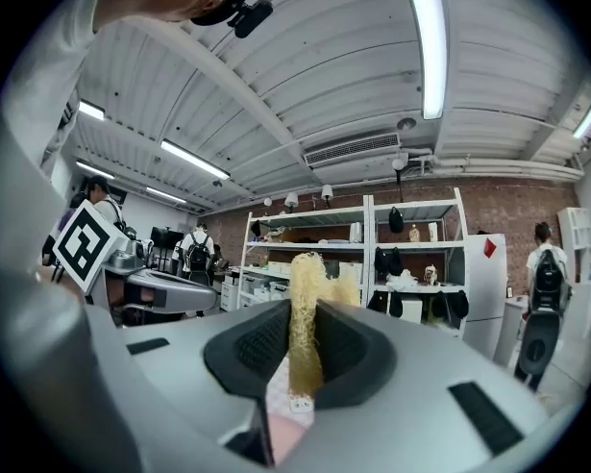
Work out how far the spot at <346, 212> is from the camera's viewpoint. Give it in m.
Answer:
1.59 m
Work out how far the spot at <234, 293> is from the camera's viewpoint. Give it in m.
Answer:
2.59 m
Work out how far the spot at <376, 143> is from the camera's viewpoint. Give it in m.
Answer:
1.36 m
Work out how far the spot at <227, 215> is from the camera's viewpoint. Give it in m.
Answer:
4.21 m
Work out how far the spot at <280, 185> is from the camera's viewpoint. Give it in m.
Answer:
3.18 m
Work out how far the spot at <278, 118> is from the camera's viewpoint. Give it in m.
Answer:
1.46 m
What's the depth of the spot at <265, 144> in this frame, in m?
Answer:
1.95 m
